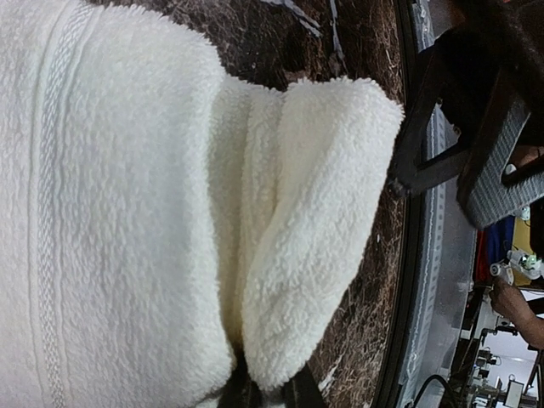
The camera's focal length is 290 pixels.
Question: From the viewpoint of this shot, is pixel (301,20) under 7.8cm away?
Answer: No

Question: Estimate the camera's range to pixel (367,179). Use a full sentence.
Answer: Pixel (367,179) has a depth from the camera of 6.7cm.

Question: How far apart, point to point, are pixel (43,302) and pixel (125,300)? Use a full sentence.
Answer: The straight-line distance between pixel (43,302) and pixel (125,300) is 2.0cm.

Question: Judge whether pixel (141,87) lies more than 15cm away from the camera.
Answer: No

